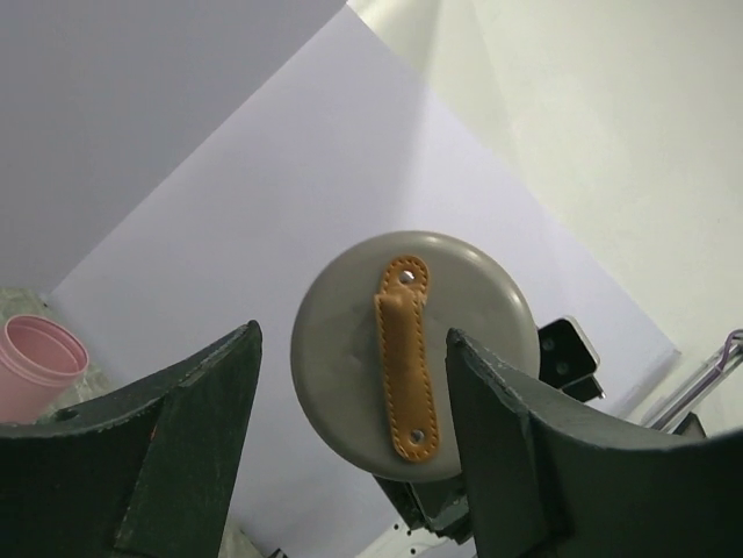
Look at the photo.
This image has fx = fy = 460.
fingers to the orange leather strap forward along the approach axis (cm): 0.5
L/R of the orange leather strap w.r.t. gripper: right
